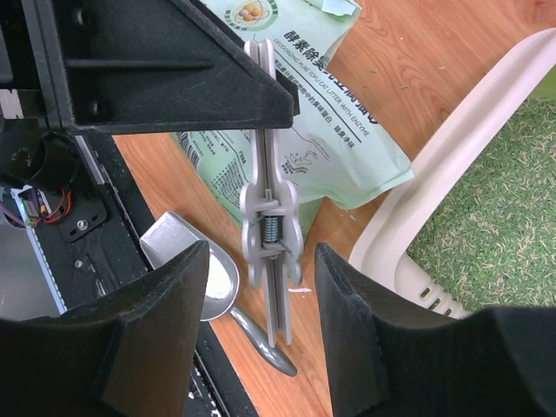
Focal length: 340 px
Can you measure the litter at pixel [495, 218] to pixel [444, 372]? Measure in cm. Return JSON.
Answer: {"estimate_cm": 38.6}
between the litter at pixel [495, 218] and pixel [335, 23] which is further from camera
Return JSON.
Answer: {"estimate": "litter at pixel [495, 218]"}
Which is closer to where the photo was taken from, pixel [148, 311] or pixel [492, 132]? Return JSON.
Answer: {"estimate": "pixel [148, 311]"}
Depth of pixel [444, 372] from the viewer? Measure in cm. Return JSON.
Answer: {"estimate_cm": 4.3}
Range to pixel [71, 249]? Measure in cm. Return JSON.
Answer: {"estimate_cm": 44.5}
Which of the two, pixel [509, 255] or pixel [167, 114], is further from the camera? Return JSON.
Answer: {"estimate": "pixel [509, 255]"}
